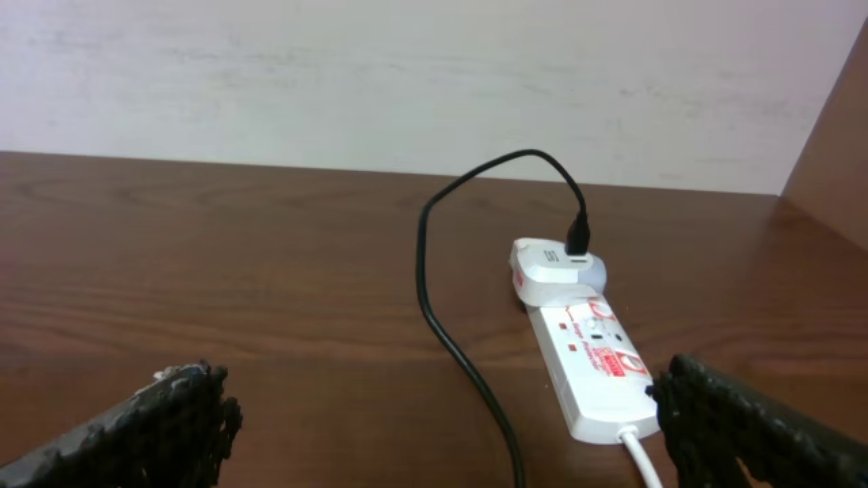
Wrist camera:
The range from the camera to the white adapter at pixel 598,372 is 295 mm.
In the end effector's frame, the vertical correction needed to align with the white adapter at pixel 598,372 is 131 mm down.
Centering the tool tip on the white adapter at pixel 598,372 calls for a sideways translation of 113 mm right.
